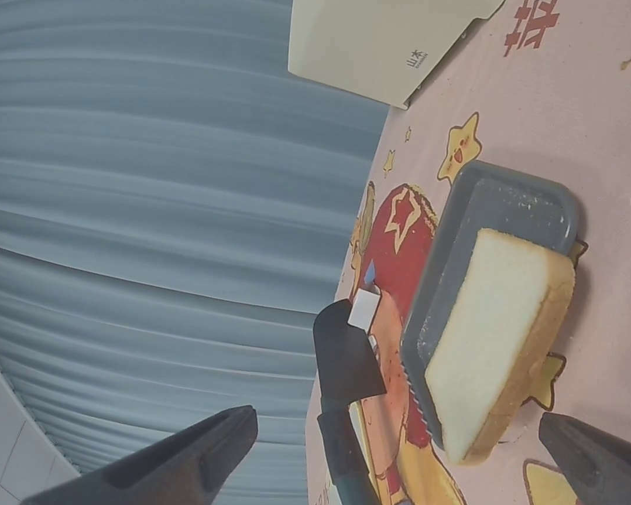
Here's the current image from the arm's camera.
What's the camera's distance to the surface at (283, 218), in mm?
1094 millimeters.
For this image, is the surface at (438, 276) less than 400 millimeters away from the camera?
Yes.
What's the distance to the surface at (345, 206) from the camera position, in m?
1.054 meters.
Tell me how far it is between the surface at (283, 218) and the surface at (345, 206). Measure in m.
0.223 meters.
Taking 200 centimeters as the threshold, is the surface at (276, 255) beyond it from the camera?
No.
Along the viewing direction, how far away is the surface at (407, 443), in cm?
21.5 centimeters.
